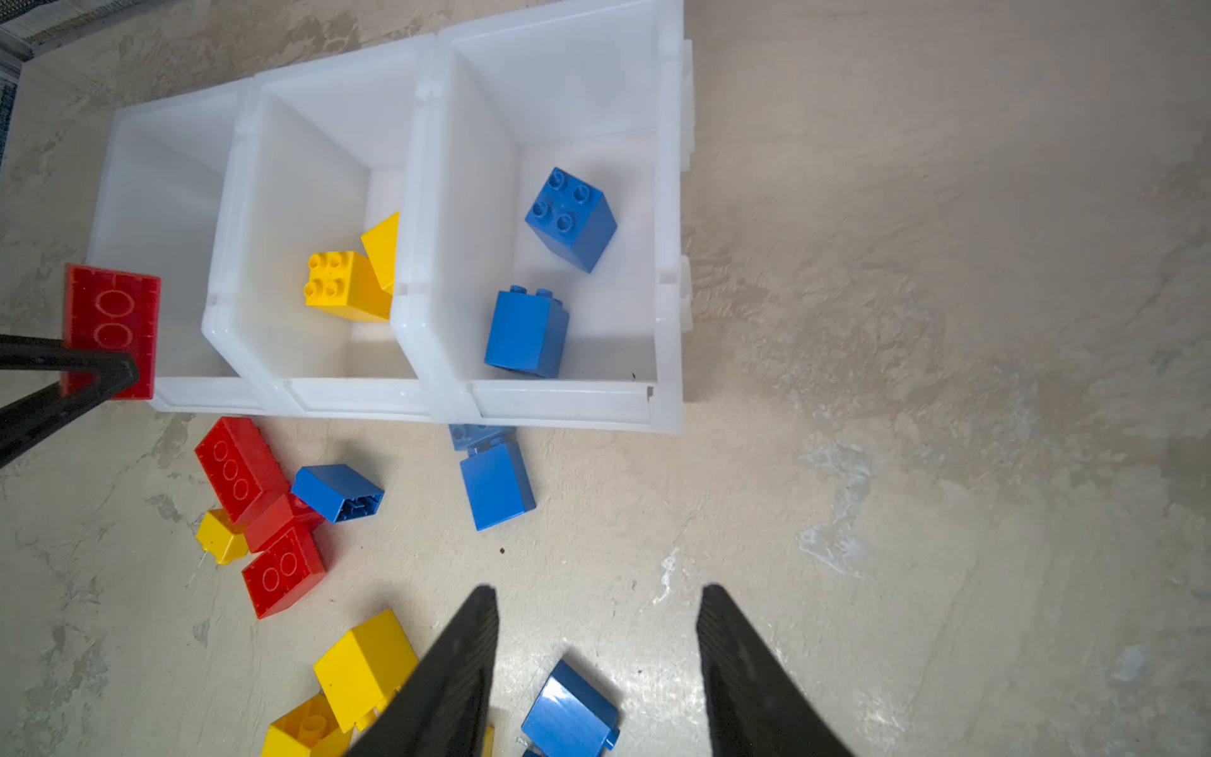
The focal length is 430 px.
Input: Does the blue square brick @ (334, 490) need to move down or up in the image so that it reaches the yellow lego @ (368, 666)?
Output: down
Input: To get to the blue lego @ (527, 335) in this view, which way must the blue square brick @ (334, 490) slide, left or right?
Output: right
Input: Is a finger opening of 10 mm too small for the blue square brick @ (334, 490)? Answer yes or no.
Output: yes
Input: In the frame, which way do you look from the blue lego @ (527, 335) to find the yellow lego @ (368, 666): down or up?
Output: down
